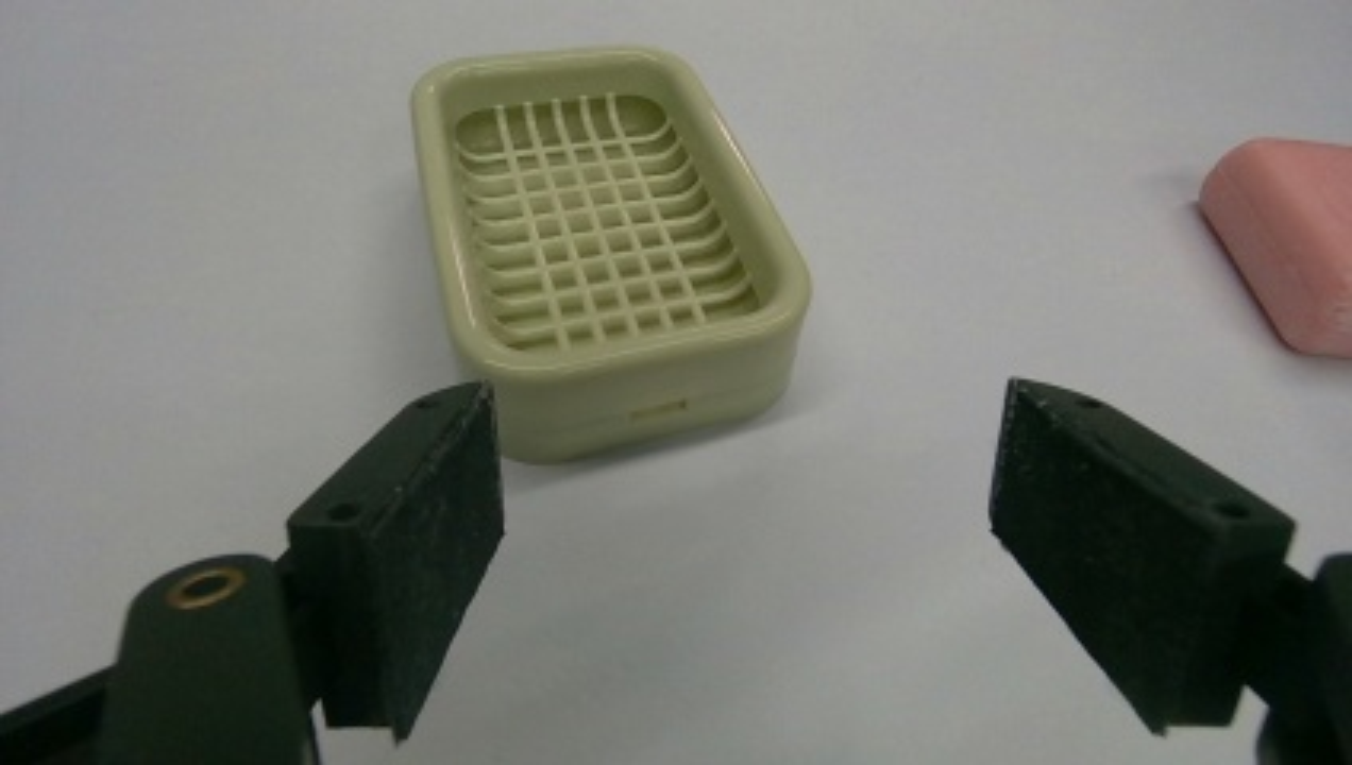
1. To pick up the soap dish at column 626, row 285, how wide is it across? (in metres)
Maybe 0.083 metres.
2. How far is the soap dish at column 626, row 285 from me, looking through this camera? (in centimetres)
The camera is 17.9 centimetres from the soap dish at column 626, row 285.
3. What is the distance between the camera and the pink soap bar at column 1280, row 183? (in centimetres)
Its depth is about 21.7 centimetres.
